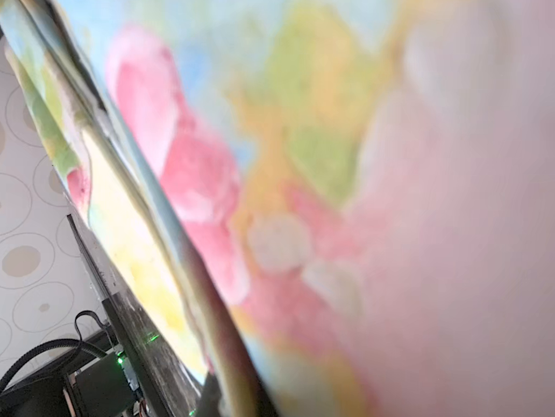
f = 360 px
I want to know how far pixel x=214, y=11 is from the camera. Report lengths in centimeters. Depth: 4.5 centimetres.
camera distance: pixel x=33, y=338 less than the floral skirt located at x=290, y=71? Yes or no? no
Of pixel x=26, y=258 and pixel x=92, y=25, which has the smaller depth? Pixel x=92, y=25, I think.
Less than 20 centimetres from the camera: is that where pixel x=128, y=270 is? Yes or no? yes
hey which is further back, pixel x=15, y=218 or pixel x=105, y=25 pixel x=15, y=218
Next, the distance between the floral skirt located at x=290, y=71 and pixel x=214, y=11. Report lengths in centimeters. Looks like 1.3 centimetres.
